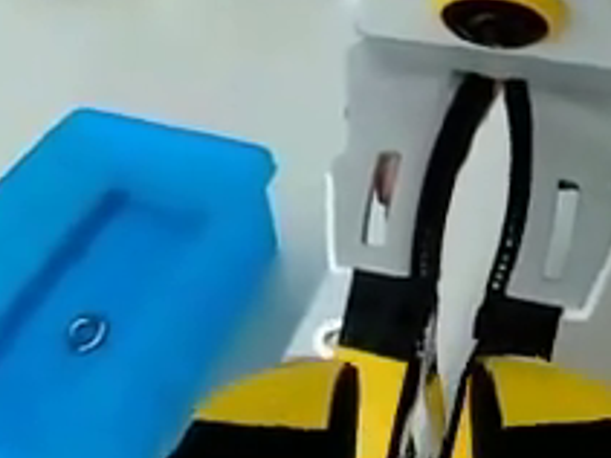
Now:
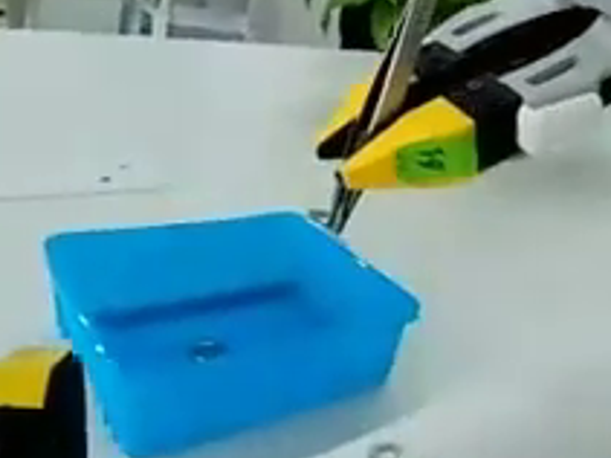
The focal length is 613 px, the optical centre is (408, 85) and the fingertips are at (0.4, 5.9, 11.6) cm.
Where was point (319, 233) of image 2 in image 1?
[114, 116]
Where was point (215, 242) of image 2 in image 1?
[21, 195]
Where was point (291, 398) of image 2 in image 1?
[207, 333]
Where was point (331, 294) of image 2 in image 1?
[172, 187]
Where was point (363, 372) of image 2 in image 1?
[254, 253]
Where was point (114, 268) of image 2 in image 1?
out of view
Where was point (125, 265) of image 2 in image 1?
out of view
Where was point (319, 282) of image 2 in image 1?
[150, 179]
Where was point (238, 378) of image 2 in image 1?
[141, 347]
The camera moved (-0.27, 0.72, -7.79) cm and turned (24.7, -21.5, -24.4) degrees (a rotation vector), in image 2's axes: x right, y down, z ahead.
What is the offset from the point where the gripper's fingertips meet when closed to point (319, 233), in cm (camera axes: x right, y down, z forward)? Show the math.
In image 1: (114, 116)
Lens distortion: too large to triangulate
Depth by eye: about 35.9 cm
Right of the camera: about -5.3 cm
Down from the camera: about 8.9 cm
From the fingertips = (right, down, depth) - fingertips = (-5.3, 8.9, 35.9) - (0.4, 5.9, 11.6) = (-5.7, 3.0, 24.3) cm
Would closing now pinch that exact spot? no
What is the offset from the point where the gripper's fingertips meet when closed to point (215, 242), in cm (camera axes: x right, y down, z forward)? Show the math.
In image 1: (21, 195)
Lens distortion: too large to triangulate
Depth by eye: about 33.9 cm
Right of the camera: about -11.3 cm
Down from the camera: about 9.2 cm
From the fingertips = (right, down, depth) - fingertips = (-11.3, 9.2, 33.9) - (0.4, 5.9, 11.6) = (-11.7, 3.3, 22.3) cm
Would closing now pinch that exact spot? no
